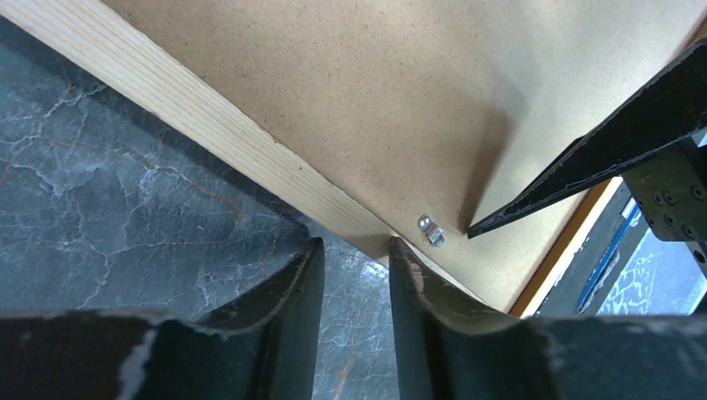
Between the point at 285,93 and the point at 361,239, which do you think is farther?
the point at 361,239

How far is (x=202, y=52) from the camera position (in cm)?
9.9

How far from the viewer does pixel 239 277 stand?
0.460ft

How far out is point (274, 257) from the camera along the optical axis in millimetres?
146

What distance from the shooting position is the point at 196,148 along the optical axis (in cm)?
11.7

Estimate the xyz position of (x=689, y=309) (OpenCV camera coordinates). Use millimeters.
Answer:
(565, 185, 610)

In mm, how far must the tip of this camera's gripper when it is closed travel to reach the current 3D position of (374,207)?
18

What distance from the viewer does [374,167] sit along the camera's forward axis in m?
0.14

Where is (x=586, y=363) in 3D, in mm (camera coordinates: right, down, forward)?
(20, 14, 31)

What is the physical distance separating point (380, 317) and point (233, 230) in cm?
9.8

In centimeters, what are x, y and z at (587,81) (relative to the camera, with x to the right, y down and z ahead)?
(13.3, -7.0, 20.8)

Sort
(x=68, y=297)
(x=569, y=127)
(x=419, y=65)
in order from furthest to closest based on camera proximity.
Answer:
(x=569, y=127)
(x=419, y=65)
(x=68, y=297)

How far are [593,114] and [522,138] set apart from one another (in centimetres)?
7.0

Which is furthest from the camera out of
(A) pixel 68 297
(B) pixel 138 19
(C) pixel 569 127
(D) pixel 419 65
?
(C) pixel 569 127

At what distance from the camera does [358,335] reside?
0.19 m

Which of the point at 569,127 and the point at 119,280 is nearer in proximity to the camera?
the point at 119,280

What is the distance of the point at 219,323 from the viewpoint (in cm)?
6.7

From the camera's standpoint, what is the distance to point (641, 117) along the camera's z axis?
0.376 feet

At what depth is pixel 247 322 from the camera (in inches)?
2.70

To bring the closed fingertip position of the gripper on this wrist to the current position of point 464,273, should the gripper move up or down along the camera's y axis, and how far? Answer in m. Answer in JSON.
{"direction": "down", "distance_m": 0.022}

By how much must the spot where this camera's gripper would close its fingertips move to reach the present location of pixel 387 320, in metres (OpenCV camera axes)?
(0.017, 0.047, 0.048)

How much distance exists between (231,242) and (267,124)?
47mm

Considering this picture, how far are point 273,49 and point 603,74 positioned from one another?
20.3cm

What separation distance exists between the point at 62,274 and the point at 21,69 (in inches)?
2.30

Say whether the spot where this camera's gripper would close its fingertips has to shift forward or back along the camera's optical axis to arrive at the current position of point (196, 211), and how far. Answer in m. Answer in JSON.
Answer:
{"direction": "back", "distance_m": 0.026}
